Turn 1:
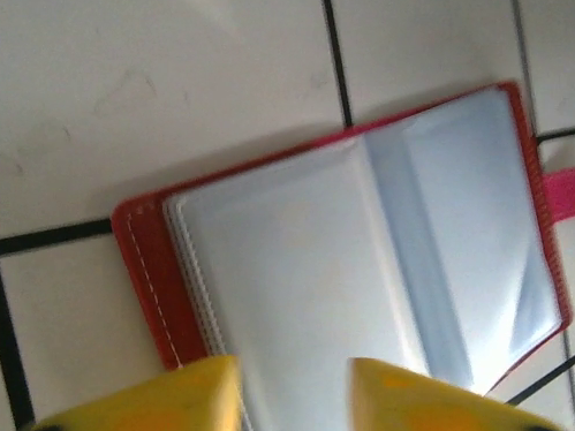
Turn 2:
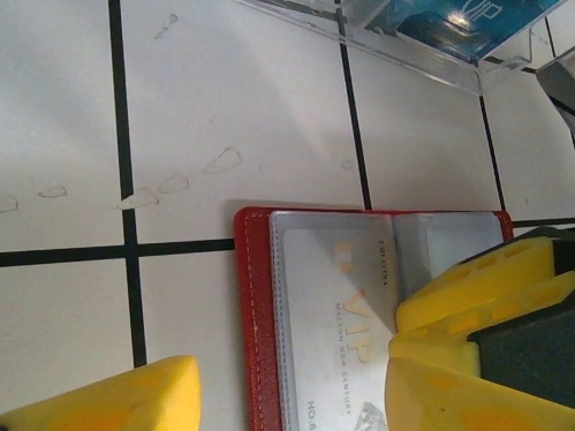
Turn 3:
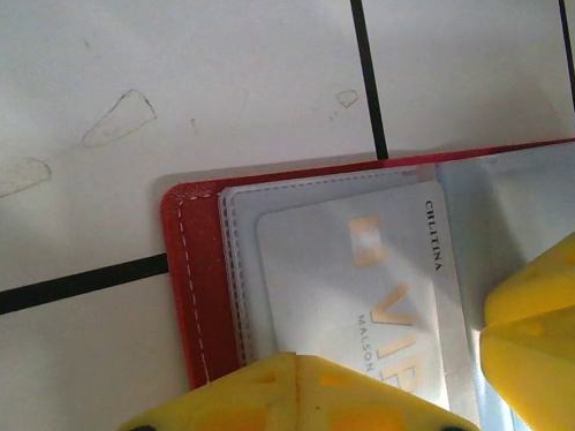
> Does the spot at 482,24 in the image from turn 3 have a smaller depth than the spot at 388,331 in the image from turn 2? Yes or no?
yes
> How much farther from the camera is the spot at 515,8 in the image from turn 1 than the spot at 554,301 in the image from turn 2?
66 millimeters
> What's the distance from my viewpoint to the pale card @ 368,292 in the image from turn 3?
105 millimeters
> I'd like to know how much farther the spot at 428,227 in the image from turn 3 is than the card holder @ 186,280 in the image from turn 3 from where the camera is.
27 millimeters
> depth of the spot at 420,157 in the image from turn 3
127 millimeters
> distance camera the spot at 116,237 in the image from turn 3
87 millimeters
